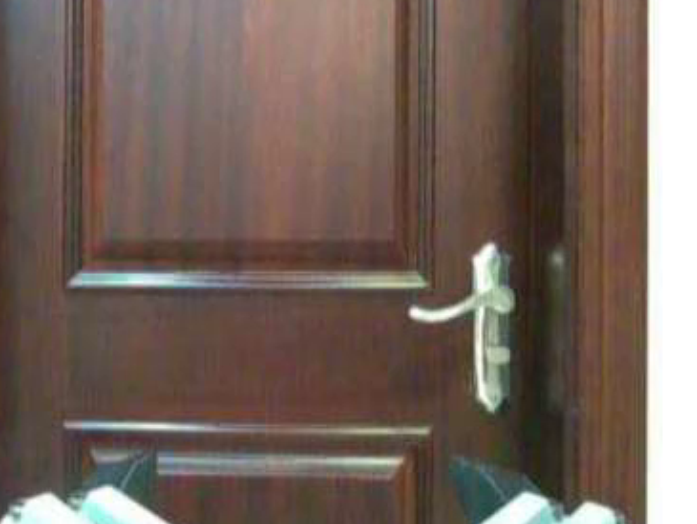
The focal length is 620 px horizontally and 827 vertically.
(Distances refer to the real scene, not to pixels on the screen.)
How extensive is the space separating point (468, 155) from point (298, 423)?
319 millimetres

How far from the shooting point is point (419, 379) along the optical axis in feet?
2.506

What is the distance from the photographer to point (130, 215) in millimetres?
737

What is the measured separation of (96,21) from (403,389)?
509 millimetres

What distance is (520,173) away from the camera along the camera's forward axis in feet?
2.548

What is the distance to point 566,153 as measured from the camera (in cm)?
69.4

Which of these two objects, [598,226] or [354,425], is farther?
[354,425]

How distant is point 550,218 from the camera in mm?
726

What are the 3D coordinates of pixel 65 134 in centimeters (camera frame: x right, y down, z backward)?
(-35.0, -11.9, -73.0)

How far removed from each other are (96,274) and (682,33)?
0.687 meters

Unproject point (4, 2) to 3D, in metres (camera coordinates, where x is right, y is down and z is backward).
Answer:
(-0.428, -0.243, -0.724)

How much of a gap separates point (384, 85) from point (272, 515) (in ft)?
1.369

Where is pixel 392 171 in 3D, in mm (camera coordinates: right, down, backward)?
(52, -83, -765)

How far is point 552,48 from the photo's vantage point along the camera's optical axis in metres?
0.724

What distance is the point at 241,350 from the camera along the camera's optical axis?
2.450ft

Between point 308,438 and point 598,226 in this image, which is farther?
point 308,438

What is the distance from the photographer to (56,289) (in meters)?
0.727

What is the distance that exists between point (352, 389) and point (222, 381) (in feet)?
0.520

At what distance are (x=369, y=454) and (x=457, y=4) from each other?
423 millimetres

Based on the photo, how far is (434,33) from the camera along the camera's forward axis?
77.0 centimetres
